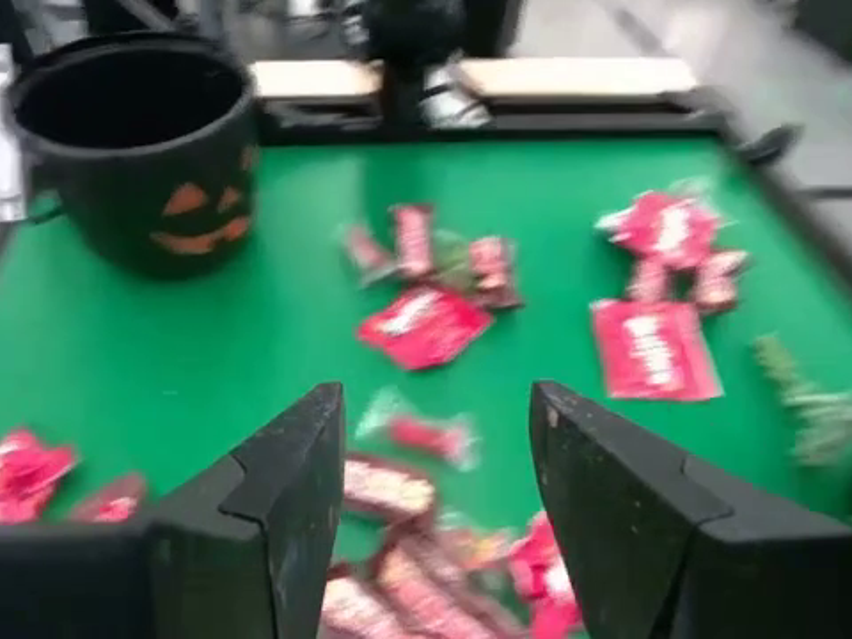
the dark brown-red candy bar at x=389, y=489 alignment move from the tool axis (cm; use signs: + is right and up)	[-0.6, -15.8]
the dark brown-red candy bar at x=389, y=489 forward separation from the jaw tips along the gripper's pointing direction (cm)	18.5
lens-to-red packet at x=650, y=336 distance (cm)	43.9
lateral correction for the red packet at x=650, y=336 (cm; use signs: + is right)	19.3
